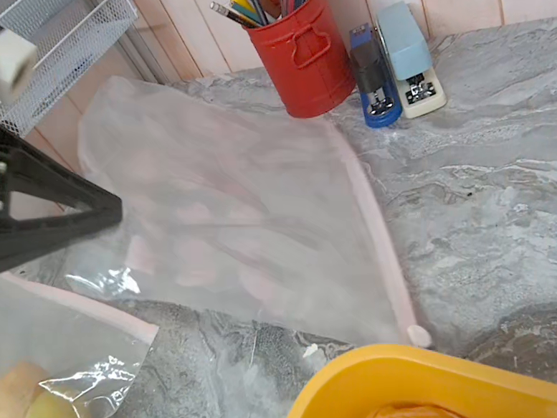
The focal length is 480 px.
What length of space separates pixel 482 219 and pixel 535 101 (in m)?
0.13

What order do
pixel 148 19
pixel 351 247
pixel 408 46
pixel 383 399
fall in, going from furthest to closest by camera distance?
pixel 148 19 → pixel 408 46 → pixel 351 247 → pixel 383 399

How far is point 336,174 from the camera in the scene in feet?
1.57

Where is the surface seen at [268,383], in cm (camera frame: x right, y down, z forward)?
(-0.9, 12.3, 36.3)

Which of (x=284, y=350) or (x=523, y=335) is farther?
(x=284, y=350)

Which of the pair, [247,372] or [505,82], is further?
[505,82]

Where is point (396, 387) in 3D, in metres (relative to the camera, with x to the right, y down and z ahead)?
(0.062, 0.090, 0.262)

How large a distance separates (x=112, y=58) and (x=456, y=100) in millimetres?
581

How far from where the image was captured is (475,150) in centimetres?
41.8

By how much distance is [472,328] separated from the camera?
32.1cm

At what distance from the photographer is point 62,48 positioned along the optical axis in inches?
24.92

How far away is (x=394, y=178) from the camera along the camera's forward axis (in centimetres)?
44.1

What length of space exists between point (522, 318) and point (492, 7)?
343 mm

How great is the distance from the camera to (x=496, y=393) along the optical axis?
22.6cm

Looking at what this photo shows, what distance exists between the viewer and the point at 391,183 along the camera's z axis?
1.437ft

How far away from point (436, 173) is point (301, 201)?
0.423 ft

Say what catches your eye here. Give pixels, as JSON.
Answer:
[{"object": "clear empty zipper bag", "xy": [249, 214]}]

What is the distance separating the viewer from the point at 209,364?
1.312 ft
